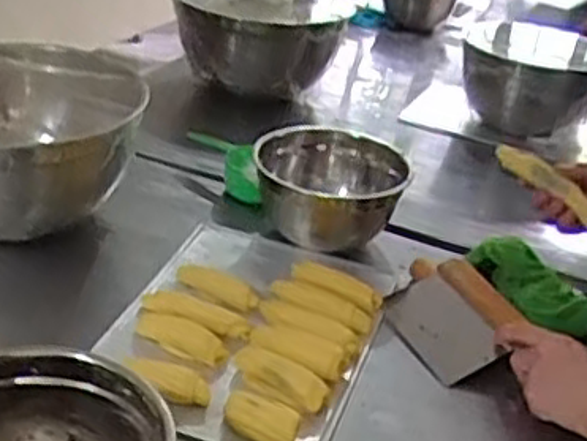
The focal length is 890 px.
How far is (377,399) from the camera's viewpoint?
2.789ft

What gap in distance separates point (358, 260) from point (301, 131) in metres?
0.173

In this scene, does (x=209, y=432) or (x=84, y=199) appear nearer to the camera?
(x=209, y=432)

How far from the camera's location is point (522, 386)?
87.1 cm

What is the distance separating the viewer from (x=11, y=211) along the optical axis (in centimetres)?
94.6

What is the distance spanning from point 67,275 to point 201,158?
0.284m

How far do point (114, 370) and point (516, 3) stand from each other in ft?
6.189

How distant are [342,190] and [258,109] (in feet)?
1.378

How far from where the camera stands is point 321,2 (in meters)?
1.575

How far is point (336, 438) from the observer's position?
2.620ft

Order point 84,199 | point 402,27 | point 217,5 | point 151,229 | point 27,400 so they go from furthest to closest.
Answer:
1. point 402,27
2. point 217,5
3. point 151,229
4. point 84,199
5. point 27,400

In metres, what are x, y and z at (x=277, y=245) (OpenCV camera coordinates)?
(-0.019, 0.030, 1.067)

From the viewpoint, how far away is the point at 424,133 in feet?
4.852

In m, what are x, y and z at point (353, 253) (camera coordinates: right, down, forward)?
(0.071, 0.040, 1.063)

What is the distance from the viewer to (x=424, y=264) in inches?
41.09

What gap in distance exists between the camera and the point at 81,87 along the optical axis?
1.055 m

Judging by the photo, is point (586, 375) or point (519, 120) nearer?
point (586, 375)

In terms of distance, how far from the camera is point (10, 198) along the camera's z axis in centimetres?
93.3

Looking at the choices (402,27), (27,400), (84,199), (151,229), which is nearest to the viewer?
(27,400)

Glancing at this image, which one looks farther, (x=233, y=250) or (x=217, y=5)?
(x=217, y=5)

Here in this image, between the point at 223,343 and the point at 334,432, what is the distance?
162 mm

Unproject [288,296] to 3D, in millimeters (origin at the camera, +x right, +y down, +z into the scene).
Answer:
(-5, 82, 961)

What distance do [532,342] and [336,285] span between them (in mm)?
224
